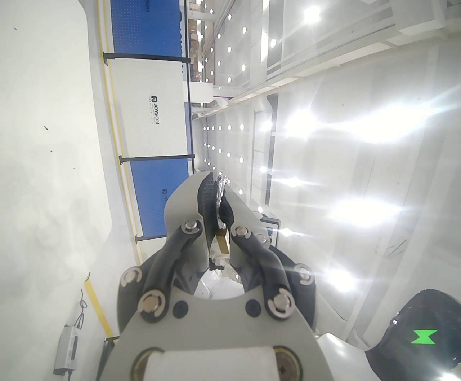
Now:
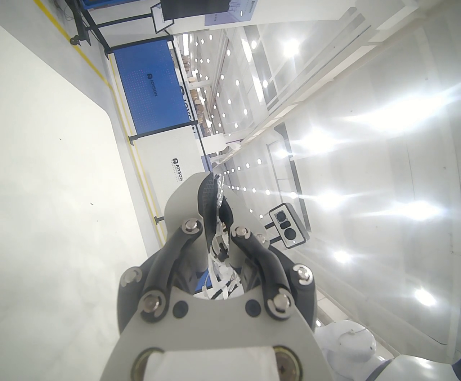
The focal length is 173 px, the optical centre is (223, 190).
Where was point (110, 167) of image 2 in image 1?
[76, 86]
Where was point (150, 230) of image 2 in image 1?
[113, 169]
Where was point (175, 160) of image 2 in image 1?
[154, 98]
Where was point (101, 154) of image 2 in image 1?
[68, 65]
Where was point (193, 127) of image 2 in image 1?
[182, 65]
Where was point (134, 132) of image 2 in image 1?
[112, 50]
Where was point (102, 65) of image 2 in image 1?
out of view
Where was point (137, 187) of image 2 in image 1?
[104, 117]
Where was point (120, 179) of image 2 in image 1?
[87, 104]
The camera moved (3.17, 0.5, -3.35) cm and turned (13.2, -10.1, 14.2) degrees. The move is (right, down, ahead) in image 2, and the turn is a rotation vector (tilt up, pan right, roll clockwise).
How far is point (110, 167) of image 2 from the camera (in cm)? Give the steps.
Same point in image 1: (76, 86)
Lens distortion: too large to triangulate
Depth ~ 48.0 cm
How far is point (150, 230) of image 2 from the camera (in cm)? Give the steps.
Same point in image 1: (113, 169)
Lens distortion: small
Without the rotation = (113, 169) rotated by (-13.2, 10.1, -14.2) degrees = (154, 231)
Disparity in x = 154 - 150 = 4 px, too small to triangulate
Depth ~ 293.8 cm
